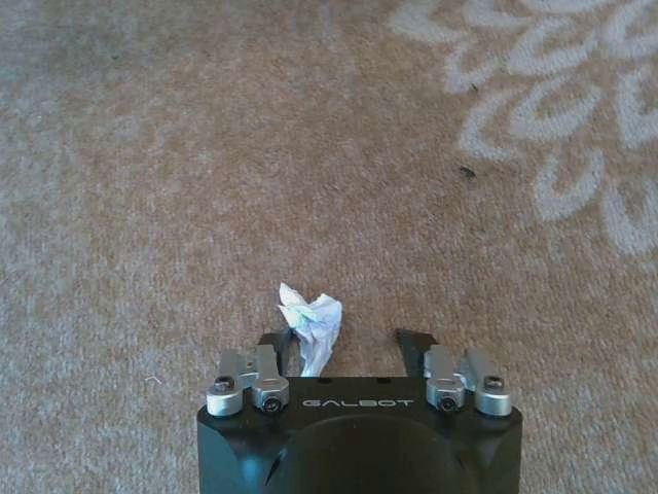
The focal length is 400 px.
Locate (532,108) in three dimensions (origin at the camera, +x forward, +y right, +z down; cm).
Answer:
(25.8, 13.4, -9.1)

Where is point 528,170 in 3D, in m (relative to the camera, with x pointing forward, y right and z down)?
(0.247, 0.127, -0.049)

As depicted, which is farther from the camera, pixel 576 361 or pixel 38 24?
pixel 38 24

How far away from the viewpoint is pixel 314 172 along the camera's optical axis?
0.252 meters

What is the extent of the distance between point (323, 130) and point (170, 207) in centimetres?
10.8

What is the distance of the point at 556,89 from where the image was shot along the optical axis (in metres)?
0.260

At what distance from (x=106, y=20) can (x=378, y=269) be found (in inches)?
10.27

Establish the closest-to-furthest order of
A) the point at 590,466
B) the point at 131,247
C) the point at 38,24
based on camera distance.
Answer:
the point at 590,466, the point at 131,247, the point at 38,24

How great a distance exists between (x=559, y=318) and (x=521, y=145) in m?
0.108

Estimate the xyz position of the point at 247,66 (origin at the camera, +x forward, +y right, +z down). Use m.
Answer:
(0.272, -0.052, -0.125)

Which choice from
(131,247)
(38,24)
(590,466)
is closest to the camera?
(590,466)

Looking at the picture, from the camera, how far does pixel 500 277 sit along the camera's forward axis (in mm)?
232

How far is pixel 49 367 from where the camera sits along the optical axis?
23.0 centimetres

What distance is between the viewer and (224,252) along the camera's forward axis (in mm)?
241

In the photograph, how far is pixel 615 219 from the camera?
23.5 cm

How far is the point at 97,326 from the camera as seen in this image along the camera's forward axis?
234 mm

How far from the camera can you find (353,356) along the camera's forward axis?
0.224 meters

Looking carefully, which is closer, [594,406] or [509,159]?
[594,406]

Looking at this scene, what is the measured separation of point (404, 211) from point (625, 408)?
0.155 m

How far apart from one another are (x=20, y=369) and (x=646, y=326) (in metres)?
0.352

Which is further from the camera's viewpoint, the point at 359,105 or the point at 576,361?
the point at 359,105

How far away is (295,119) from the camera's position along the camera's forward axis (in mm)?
261

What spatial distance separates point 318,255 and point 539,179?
14.3cm
